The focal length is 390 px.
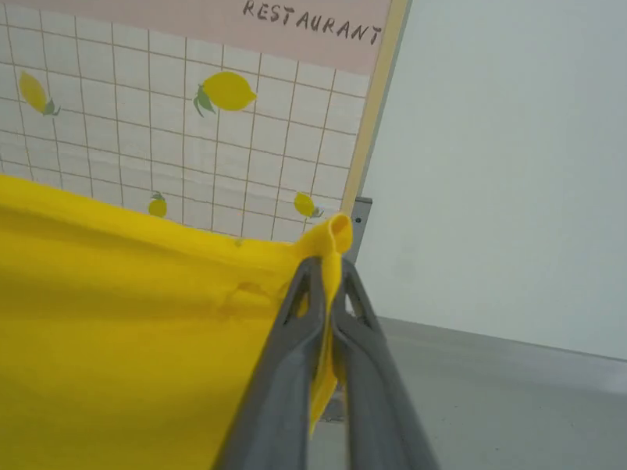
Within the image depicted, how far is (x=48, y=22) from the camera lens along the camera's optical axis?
492mm

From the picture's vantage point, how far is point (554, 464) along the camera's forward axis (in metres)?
0.753

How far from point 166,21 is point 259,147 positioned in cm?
19.8

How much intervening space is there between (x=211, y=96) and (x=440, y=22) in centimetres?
37.3

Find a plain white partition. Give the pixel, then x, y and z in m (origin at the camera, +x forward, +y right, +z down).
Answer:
(578,188), at (0.711, 0.495, -0.087)

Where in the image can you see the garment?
(16, 305)

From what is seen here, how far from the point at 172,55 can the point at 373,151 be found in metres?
0.368

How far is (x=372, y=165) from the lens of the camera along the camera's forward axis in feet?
2.349

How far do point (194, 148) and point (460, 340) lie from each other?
0.747m

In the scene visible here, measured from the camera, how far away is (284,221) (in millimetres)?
610

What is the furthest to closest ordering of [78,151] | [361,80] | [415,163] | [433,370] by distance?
[433,370] > [415,163] > [78,151] > [361,80]

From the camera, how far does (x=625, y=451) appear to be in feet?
2.618

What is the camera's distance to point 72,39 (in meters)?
0.502

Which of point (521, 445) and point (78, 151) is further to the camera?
point (521, 445)

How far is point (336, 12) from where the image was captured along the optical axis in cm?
47.2

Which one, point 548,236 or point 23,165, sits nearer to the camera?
point 23,165

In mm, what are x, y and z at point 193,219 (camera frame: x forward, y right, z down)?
(618, -192, -24)

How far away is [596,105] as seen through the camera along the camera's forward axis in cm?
63.7

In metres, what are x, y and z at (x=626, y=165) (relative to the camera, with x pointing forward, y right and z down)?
(0.683, 0.567, -0.126)
